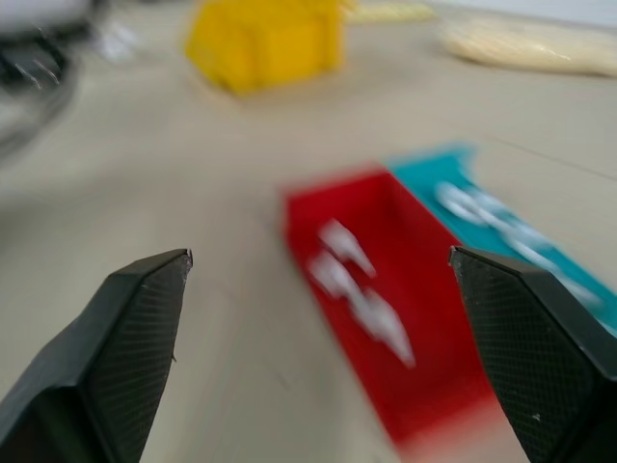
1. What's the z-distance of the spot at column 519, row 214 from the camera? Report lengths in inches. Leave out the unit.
10.6
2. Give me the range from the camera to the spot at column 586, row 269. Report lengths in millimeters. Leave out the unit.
224
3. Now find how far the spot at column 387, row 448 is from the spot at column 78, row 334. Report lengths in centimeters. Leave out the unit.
13.9
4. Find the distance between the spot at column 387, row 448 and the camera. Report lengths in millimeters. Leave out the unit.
156
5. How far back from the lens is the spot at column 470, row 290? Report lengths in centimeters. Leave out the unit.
9.2
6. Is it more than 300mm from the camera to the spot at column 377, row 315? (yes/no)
No.
